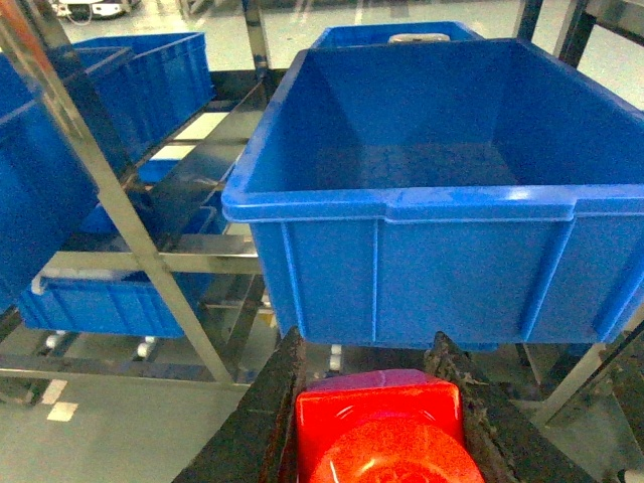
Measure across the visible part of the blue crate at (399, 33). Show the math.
True span ≈ 33.6 cm
Opposite edges: (318, 38), (470, 29)
Span in pixels = √((470 - 318)² + (38 - 29)²) = 152 px
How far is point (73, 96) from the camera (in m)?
0.390
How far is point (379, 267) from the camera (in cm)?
31.2
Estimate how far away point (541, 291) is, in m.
0.317
